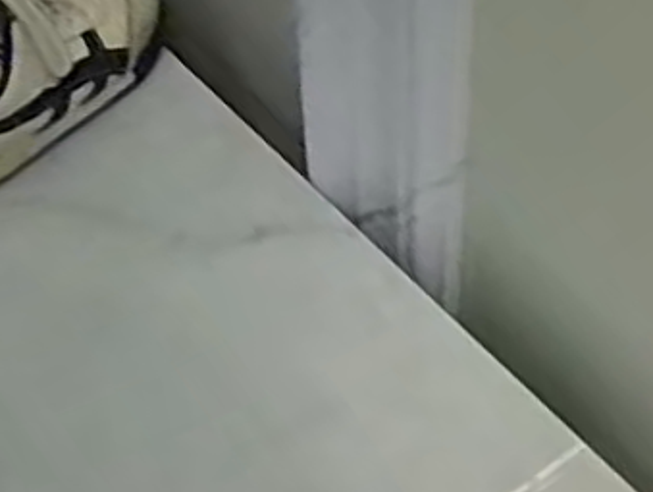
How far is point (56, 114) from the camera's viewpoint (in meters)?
0.65

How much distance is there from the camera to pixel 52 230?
2.098ft

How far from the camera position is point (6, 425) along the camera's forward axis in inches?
24.40

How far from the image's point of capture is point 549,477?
526 mm

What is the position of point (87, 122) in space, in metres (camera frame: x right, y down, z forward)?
(-0.129, -0.067, 0.671)

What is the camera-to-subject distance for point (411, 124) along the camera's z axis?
1.885ft

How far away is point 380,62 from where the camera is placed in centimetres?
56.1

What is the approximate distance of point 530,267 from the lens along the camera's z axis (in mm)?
586

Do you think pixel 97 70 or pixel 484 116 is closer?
pixel 484 116

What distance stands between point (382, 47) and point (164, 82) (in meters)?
0.18

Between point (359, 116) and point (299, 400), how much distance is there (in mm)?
140

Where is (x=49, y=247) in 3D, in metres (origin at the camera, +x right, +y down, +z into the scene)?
(-0.143, 0.001, 0.639)

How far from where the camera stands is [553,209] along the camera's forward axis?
0.56m

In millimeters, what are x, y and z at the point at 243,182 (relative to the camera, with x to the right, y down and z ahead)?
(-43, -33, 641)

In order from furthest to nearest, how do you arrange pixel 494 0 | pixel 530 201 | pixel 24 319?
pixel 24 319 → pixel 530 201 → pixel 494 0

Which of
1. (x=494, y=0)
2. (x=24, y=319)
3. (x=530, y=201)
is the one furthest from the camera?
(x=24, y=319)

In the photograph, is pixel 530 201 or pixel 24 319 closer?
pixel 530 201

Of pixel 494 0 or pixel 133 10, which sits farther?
pixel 133 10

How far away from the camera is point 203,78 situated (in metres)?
0.69

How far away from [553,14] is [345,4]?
9.6 centimetres

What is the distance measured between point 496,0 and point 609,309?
16.7 cm

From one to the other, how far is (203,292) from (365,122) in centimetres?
11.9

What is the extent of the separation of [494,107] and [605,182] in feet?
0.20
